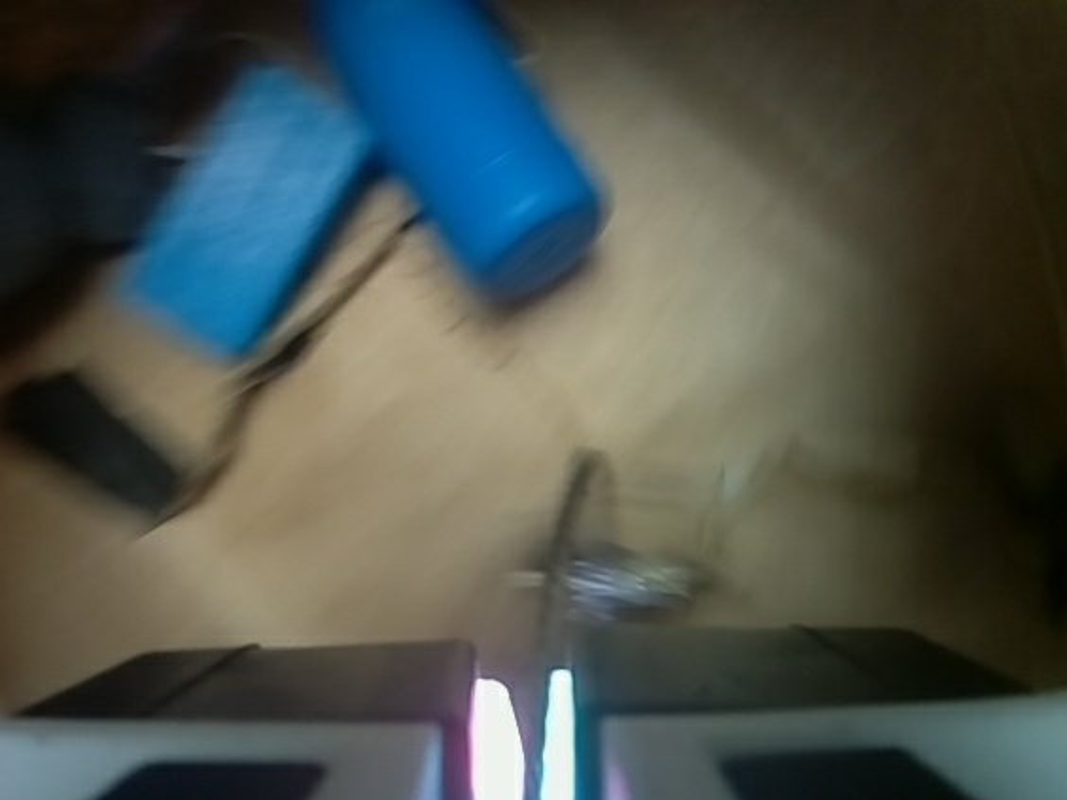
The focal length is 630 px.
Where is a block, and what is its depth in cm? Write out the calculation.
Location: (237, 208)
Opposite edges: (172, 324), (332, 92)
Size in pixels = √((332 − 172)² + (324 − 92)²) = 282 px
True size ≈ 6.2 cm
Distance from the camera = focal length × true size / size in pixels = 630 × 6.2 / 282 = 13.9 cm
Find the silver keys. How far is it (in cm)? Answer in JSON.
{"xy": [625, 573], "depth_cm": 15.4}
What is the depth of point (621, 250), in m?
0.15
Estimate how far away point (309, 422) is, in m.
0.16
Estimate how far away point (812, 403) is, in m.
0.15
